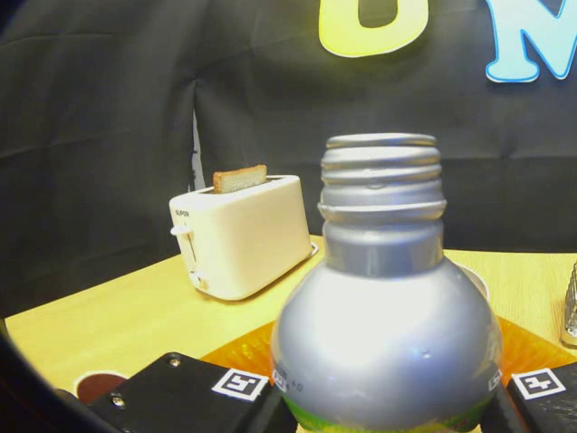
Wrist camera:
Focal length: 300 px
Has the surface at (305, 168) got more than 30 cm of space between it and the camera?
yes

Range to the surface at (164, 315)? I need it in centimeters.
37.9 cm

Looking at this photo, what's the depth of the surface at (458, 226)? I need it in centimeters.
52.9 cm

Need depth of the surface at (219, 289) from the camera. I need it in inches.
15.7 in

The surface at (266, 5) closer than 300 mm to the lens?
no

